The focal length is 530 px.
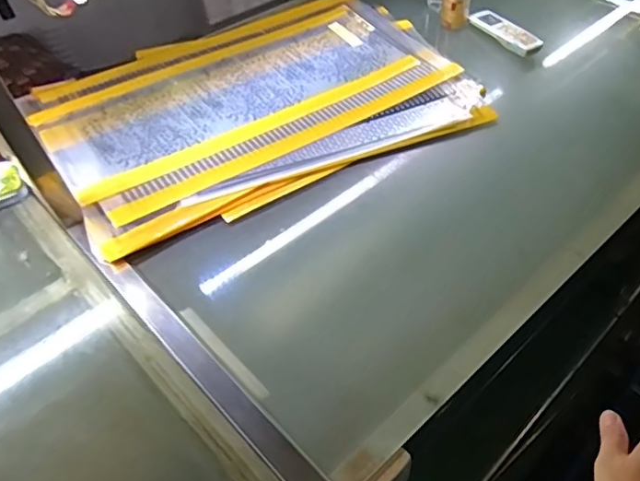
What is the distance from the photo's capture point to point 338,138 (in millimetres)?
796

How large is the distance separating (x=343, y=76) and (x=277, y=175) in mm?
258

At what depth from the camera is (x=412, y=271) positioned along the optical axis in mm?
700

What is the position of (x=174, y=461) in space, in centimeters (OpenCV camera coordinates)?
(-13.7, 21.6, 51.9)

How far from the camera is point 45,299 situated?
0.647 m

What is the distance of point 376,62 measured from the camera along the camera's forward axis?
923 millimetres

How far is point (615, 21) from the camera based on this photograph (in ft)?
5.020

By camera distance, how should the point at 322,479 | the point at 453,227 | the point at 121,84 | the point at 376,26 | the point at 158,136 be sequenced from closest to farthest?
the point at 322,479 < the point at 453,227 < the point at 158,136 < the point at 121,84 < the point at 376,26

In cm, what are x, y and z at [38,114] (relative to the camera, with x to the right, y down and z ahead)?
(-40.2, -17.8, 85.0)

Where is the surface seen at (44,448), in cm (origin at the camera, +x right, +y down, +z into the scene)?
(-26.9, 21.0, 55.2)

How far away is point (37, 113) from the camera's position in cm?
85.2

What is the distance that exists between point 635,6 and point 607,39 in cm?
27.1

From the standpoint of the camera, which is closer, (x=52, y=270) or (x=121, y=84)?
(x=52, y=270)

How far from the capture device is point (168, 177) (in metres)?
0.760

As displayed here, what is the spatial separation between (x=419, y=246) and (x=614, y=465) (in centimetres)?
40.1

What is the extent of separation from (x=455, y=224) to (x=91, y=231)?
47.4 cm

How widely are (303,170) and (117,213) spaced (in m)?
0.246

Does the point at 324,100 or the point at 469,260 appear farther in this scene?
the point at 324,100

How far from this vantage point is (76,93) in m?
0.886

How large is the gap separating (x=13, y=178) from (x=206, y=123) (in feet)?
0.850

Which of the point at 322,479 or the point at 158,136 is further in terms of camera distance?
the point at 158,136

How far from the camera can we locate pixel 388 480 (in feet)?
1.703

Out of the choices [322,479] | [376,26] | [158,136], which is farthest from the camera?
[376,26]
